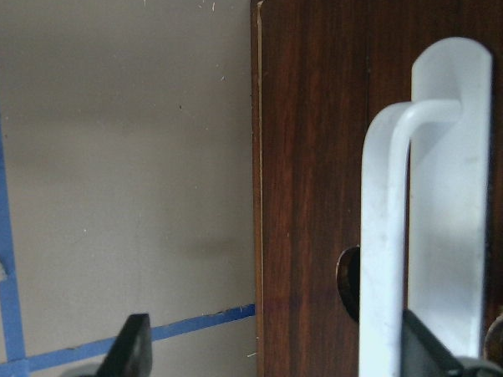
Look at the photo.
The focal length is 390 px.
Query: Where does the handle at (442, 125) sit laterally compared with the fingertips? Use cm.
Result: 6.0 centimetres right
